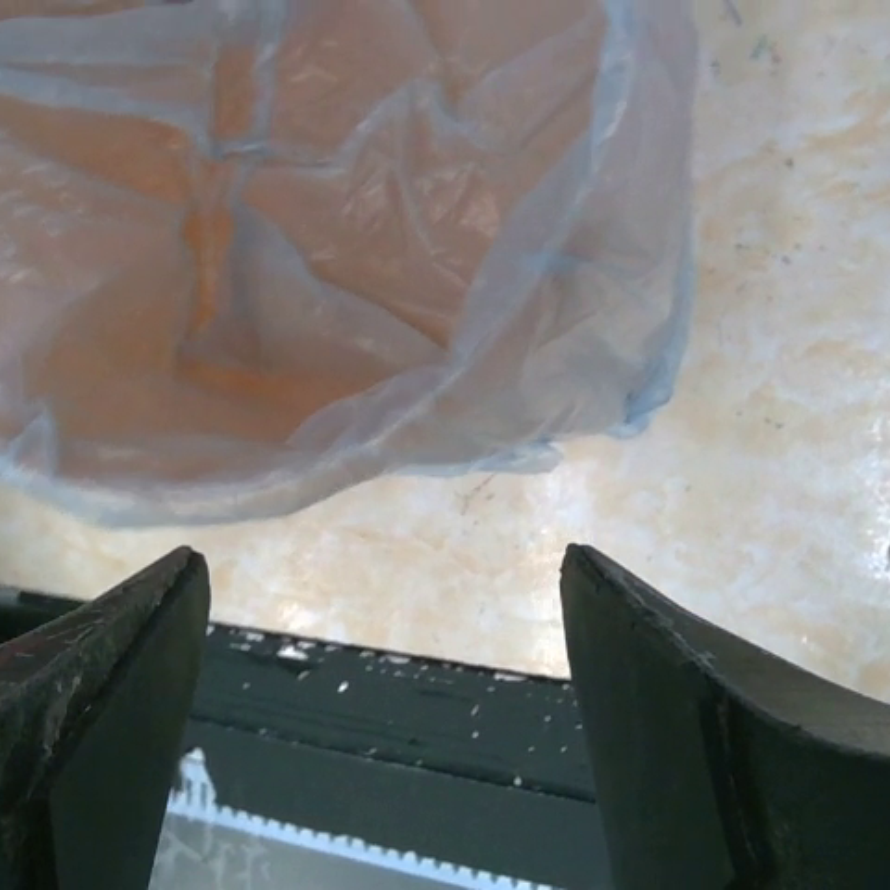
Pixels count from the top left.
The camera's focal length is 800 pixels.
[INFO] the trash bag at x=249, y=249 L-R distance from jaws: 5.3 centimeters to the left
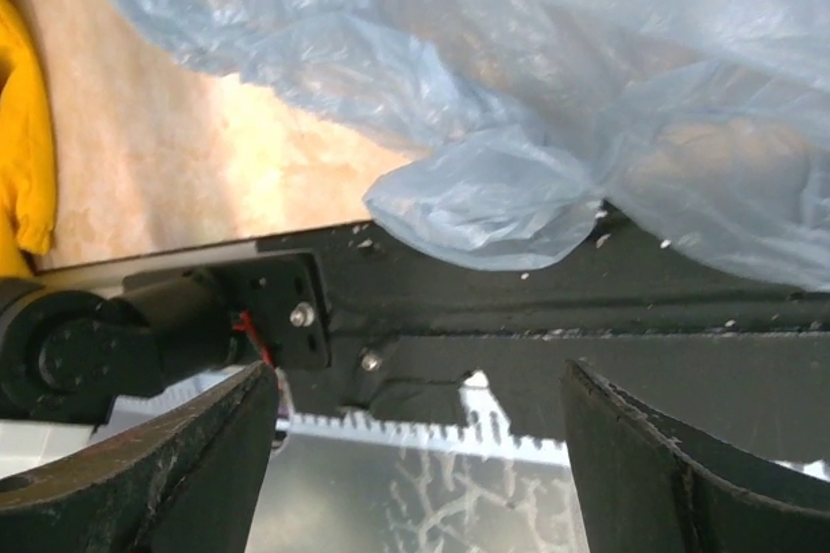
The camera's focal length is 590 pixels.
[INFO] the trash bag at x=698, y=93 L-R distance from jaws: 10.0 centimeters to the right
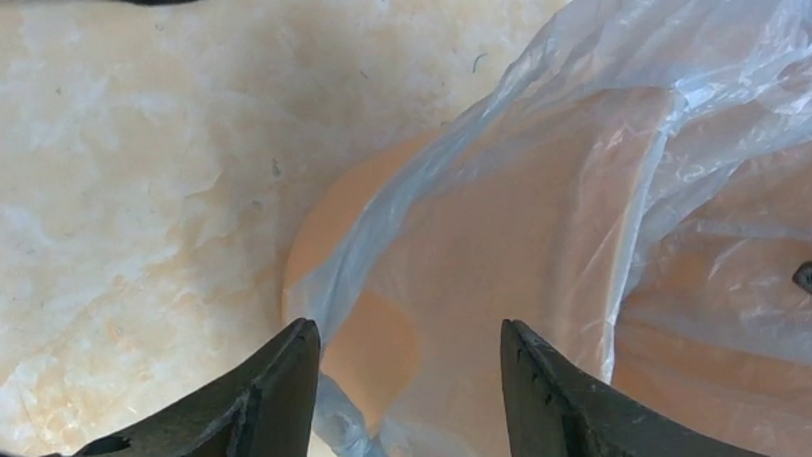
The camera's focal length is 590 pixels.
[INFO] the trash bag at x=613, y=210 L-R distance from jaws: 5.3 centimeters to the right
